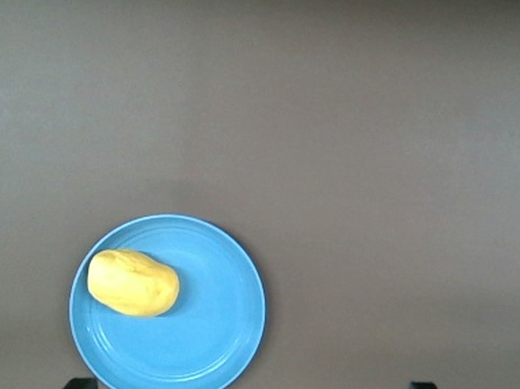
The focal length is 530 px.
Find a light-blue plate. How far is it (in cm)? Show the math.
Location: (178, 357)
Opposite edges: (69, 309), (264, 309)
Size in the image = 264 − 69 = 195 px
Real size ≈ 19.8 cm
Depth = focal length × real size ÷ size in the image = 530 × 19.8 ÷ 195 = 53.8 cm
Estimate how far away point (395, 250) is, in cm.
56.9
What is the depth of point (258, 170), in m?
0.561
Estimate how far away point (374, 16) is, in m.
0.562
